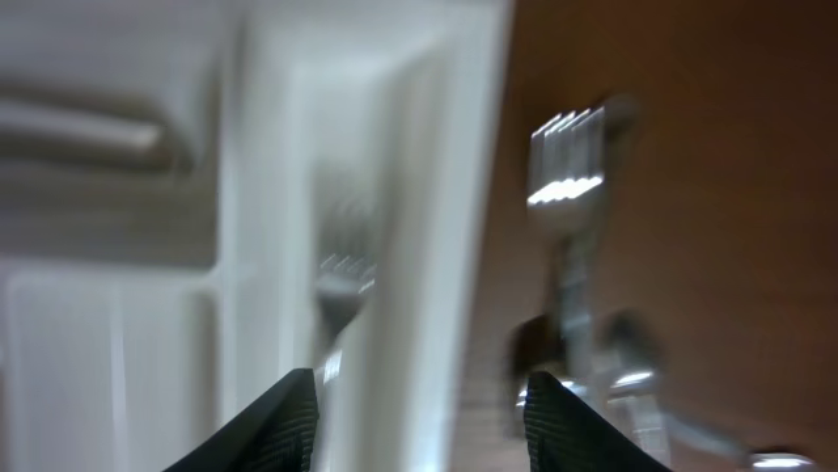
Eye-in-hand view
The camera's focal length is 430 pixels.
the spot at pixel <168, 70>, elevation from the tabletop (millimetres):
0
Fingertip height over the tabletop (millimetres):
122
